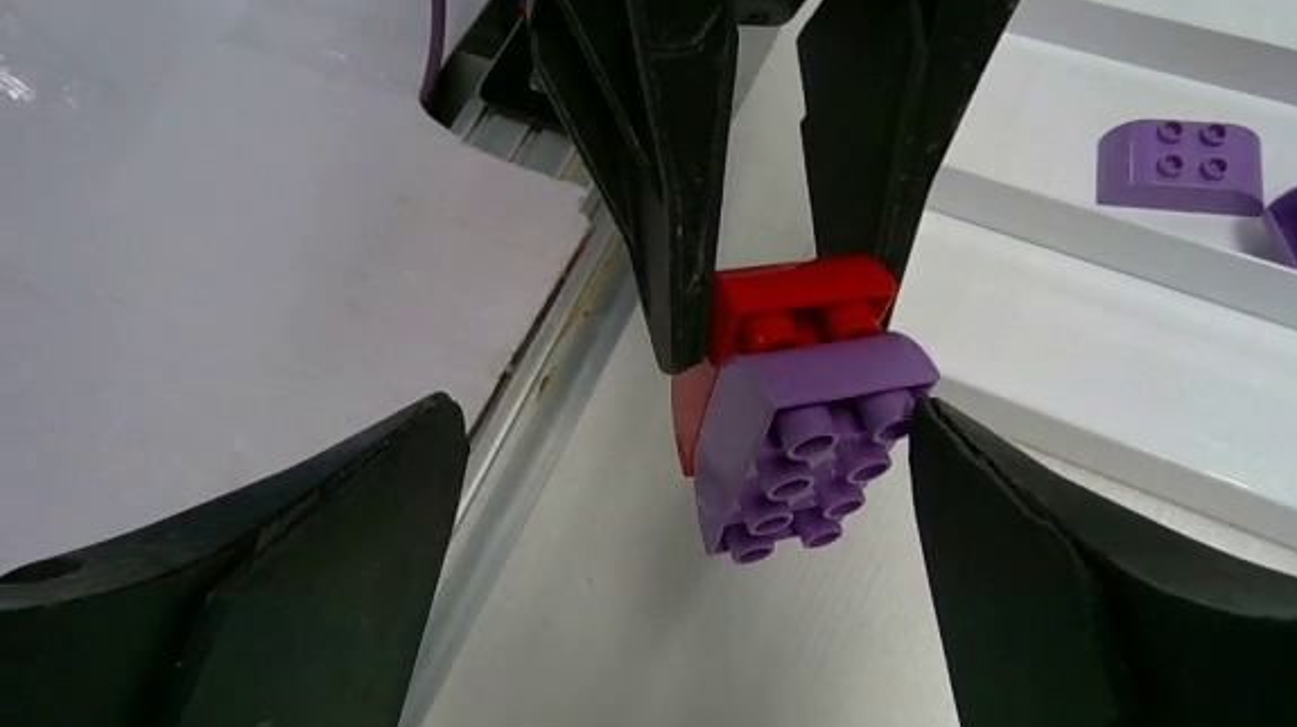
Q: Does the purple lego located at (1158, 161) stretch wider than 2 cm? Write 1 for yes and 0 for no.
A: 1
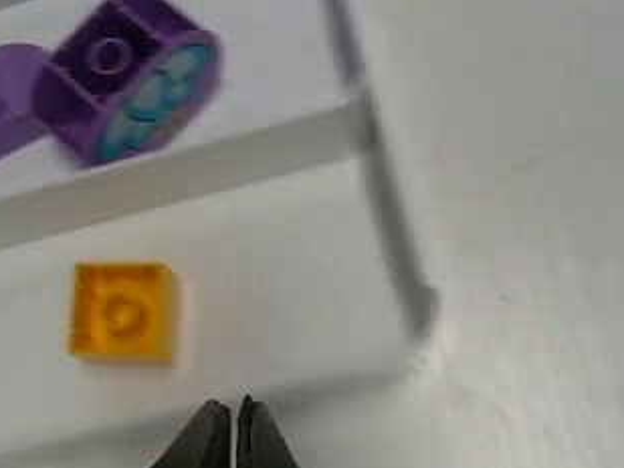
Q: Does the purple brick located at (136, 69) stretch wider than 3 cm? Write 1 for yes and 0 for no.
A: 1
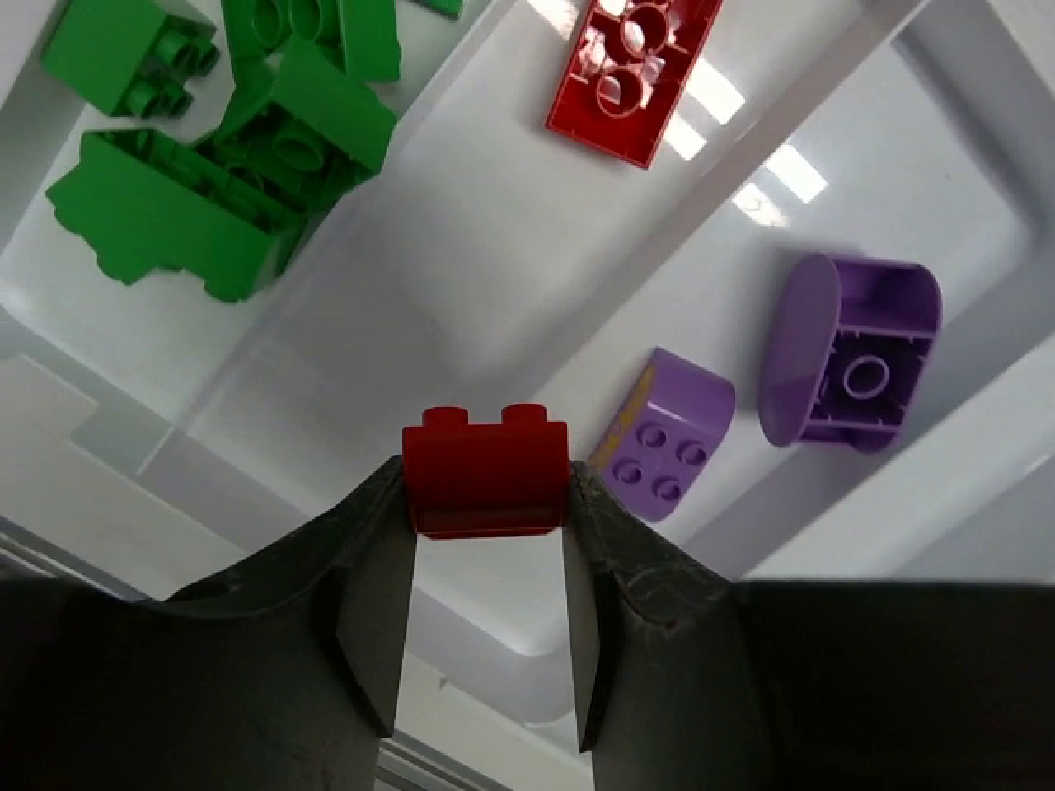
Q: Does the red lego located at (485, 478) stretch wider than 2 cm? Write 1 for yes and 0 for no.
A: 1
